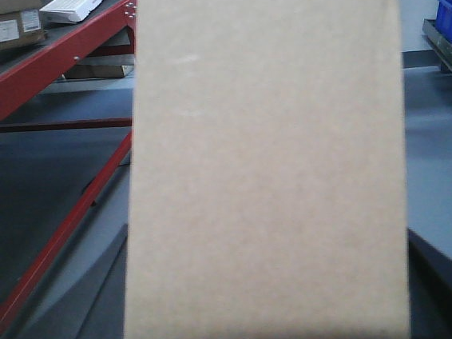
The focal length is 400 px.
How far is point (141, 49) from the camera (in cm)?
7.3
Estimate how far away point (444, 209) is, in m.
1.16
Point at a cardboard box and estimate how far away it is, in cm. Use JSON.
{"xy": [267, 146], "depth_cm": 7.0}
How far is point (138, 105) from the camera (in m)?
0.07
